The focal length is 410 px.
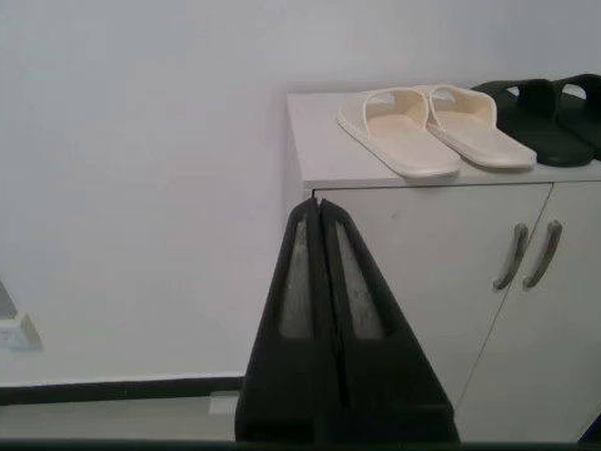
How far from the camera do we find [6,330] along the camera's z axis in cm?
64.0

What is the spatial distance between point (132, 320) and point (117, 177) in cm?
27.3

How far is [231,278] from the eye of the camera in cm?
65.4

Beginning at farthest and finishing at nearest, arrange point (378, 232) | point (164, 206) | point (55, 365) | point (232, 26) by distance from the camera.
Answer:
point (55, 365), point (164, 206), point (232, 26), point (378, 232)

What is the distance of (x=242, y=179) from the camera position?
0.560 meters

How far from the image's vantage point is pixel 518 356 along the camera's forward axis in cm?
47.6

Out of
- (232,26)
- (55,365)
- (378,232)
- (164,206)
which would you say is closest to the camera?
(378,232)

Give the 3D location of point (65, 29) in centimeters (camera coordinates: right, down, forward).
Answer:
(-25.8, -21.6, 43.8)

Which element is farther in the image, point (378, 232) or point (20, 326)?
point (20, 326)

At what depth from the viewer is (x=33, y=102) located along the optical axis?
47.4 cm

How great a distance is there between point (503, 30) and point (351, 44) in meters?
0.188

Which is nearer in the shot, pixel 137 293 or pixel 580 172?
pixel 580 172

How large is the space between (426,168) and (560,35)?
0.362m

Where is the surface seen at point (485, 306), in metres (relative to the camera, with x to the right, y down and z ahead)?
(0.188, 0.083, 0.422)

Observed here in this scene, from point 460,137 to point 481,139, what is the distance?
0.060 feet

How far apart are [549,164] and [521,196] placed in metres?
0.036

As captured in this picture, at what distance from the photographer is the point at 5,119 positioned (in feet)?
1.578

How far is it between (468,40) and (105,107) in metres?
0.448

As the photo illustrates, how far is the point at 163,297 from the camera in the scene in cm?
66.3

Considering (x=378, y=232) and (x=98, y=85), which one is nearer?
(x=378, y=232)

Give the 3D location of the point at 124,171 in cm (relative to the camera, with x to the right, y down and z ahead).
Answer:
(-23.4, -7.2, 53.4)

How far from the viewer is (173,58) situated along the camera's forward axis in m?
0.467

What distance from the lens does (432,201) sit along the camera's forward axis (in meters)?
0.336
